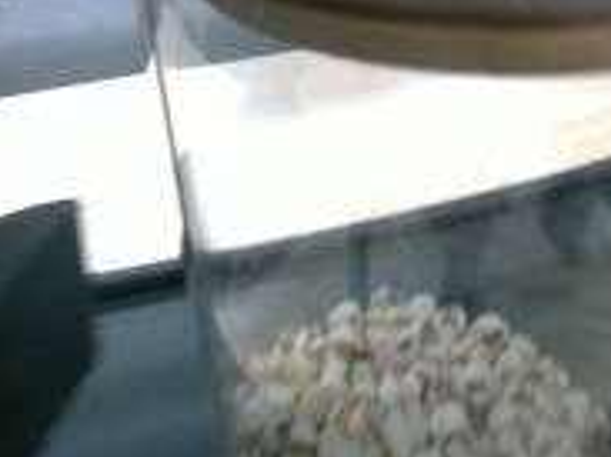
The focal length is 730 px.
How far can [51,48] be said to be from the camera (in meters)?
1.898

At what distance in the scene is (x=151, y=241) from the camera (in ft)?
0.947

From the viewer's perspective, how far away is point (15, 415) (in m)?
0.083

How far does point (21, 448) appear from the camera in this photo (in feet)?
0.282

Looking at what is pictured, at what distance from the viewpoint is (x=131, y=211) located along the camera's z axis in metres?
0.304

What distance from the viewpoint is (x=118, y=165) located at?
33.1cm
